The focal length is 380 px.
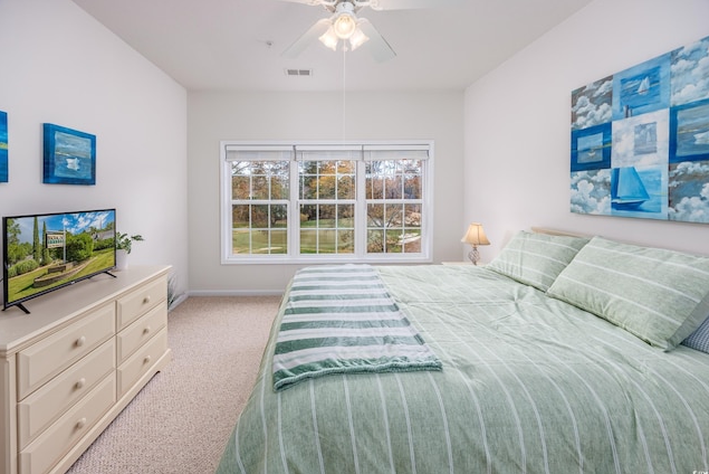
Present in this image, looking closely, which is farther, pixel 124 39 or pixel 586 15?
pixel 124 39

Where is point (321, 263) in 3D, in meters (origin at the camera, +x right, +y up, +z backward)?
(-0.44, -0.34, -4.88)

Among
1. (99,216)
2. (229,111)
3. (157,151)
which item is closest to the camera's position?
(99,216)

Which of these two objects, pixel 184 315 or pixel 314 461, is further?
pixel 184 315

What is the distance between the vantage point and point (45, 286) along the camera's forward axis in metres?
1.99

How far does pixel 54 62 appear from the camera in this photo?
2.40 m

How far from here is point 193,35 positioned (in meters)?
3.06

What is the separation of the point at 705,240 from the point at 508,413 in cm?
163

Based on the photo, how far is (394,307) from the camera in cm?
200

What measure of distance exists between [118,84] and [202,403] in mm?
2640

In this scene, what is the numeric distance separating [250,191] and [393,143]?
6.32ft

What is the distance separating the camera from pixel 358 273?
9.26 feet

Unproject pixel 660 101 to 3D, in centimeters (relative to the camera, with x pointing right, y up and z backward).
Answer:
(171, 76, -210)

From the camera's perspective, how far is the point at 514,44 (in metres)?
3.30

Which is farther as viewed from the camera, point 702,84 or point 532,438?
point 702,84

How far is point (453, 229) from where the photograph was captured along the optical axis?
15.9ft

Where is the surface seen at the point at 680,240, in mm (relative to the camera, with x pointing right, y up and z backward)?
(1772, -21, -2042)

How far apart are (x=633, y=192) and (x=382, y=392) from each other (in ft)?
6.95

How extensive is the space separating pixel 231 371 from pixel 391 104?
3530 millimetres

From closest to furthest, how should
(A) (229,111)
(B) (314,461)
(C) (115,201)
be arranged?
1. (B) (314,461)
2. (C) (115,201)
3. (A) (229,111)

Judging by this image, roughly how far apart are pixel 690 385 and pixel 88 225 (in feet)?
10.0

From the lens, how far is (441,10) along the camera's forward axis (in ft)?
8.85

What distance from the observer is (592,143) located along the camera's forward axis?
102 inches
